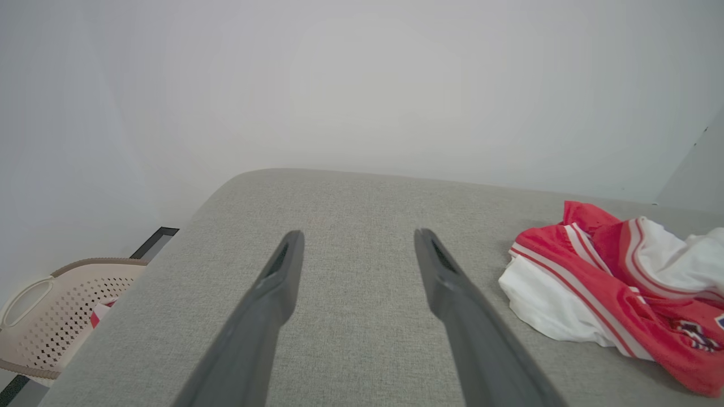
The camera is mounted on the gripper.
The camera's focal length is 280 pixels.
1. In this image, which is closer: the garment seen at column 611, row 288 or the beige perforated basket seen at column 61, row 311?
the garment
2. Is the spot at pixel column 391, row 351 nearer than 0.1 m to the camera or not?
no
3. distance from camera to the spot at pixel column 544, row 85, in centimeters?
roughly 55.9 cm
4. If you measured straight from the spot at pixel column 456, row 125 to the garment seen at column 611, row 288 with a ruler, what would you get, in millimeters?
roughly 441 mm
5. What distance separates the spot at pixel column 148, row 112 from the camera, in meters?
roughly 0.639 m
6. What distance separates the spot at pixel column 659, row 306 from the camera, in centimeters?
roughly 22.9 cm
